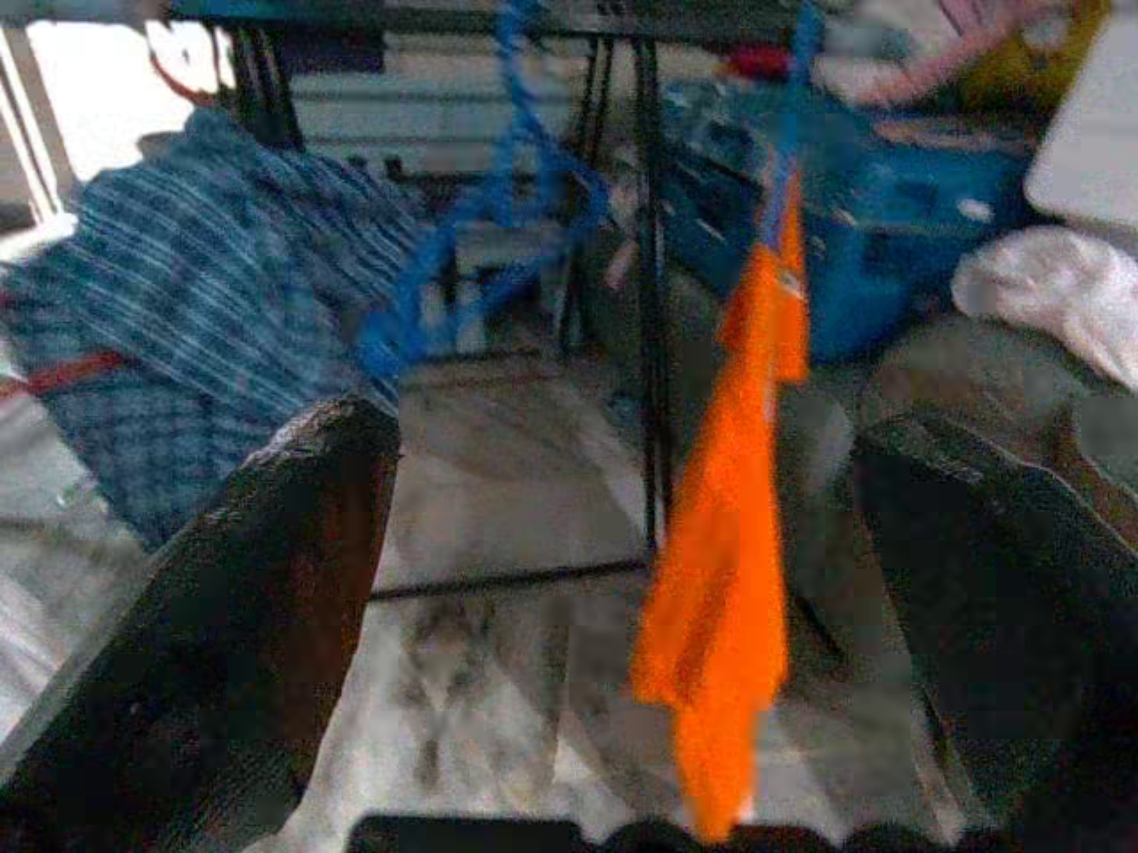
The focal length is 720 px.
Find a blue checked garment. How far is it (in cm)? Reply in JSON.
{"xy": [219, 262], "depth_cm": 44.4}
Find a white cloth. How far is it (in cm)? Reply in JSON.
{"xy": [1060, 283], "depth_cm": 62.5}
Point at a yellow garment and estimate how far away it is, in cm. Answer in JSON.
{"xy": [708, 658], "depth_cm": 46.8}
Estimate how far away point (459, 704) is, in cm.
88.9
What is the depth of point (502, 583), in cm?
101.9
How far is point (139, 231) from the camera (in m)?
0.418
